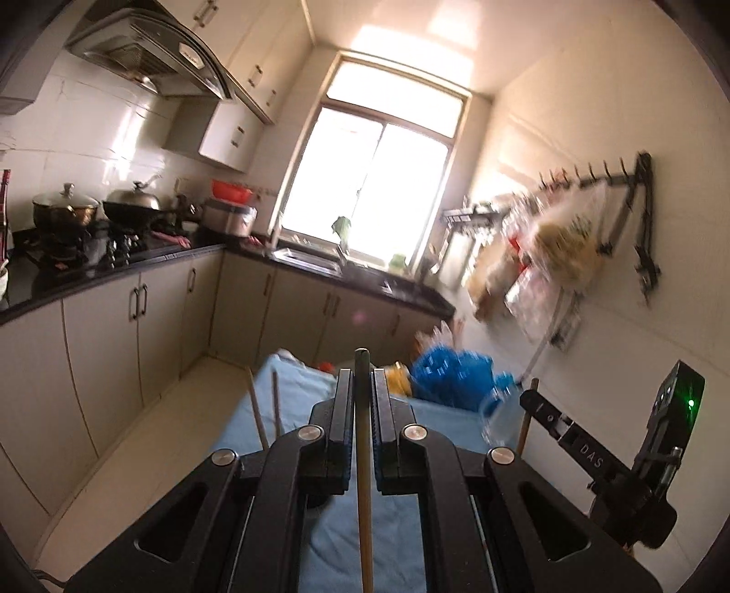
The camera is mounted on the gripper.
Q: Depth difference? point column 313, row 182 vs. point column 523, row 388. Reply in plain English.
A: Close to 1.24 m.
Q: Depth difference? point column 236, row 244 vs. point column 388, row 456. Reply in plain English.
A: Close to 1.52 m.
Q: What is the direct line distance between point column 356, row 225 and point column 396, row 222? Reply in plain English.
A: Straight line: 0.32 m.
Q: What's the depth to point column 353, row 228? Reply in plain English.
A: Close to 2.17 m.
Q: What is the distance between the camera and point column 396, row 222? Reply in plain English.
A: Estimated at 2.15 m.
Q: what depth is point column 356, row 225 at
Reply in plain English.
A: Maybe 2.16 m.
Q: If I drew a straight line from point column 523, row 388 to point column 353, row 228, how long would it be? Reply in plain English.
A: Estimated: 1.73 m.
